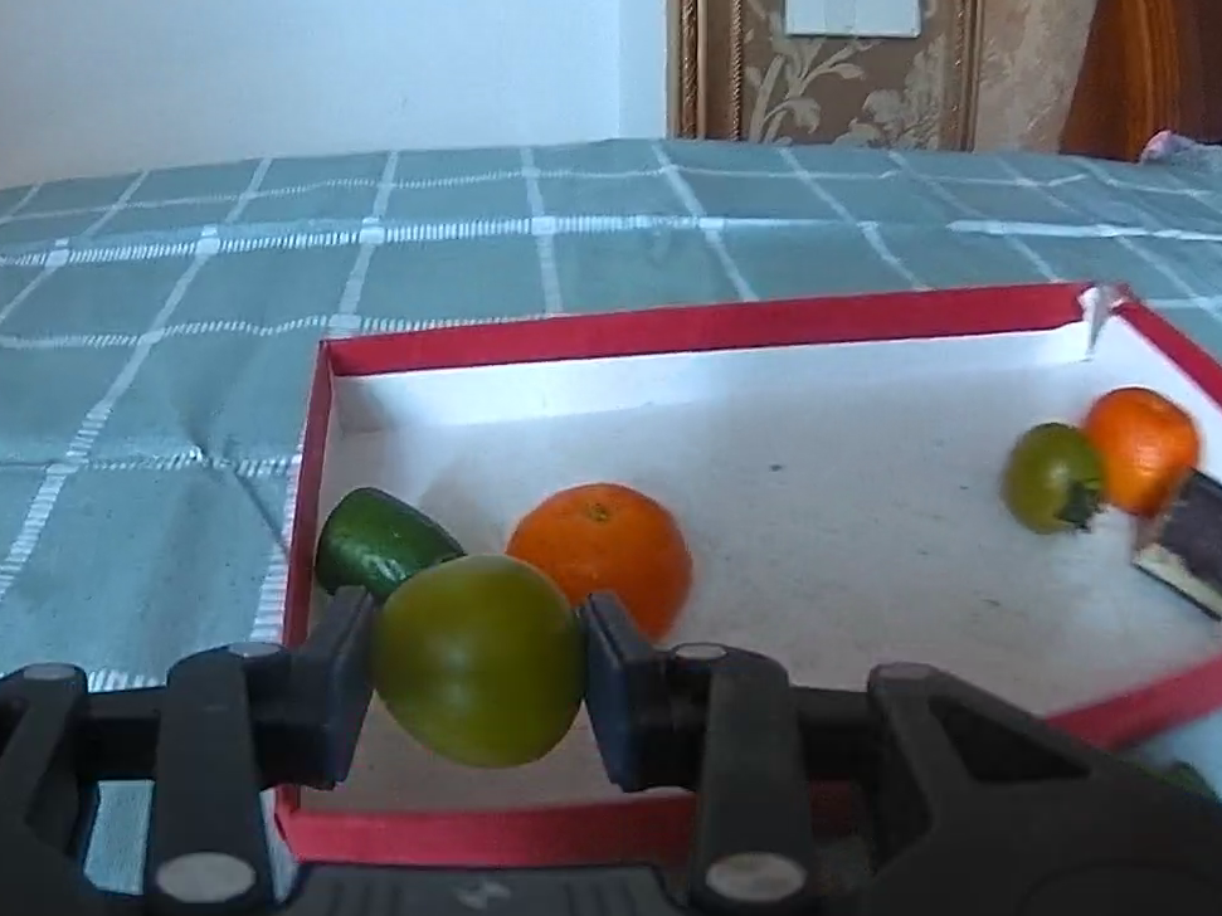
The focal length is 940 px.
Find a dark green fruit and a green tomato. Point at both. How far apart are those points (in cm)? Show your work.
Dark green fruit: at (378, 541), depth: about 22.5 cm
Green tomato: at (476, 643), depth: about 12.6 cm
Gap in the image plane: about 2.4 cm
Depth gap = 22.5 - 12.6 = 9.9 cm
Total distance = sqrt(gap in the image plane^2 + depth gap^2) = sqrt(2.4^2 + 9.9^2) = 10.2 cm
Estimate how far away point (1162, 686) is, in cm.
15.5
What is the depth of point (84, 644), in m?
0.231
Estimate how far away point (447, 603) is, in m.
0.130
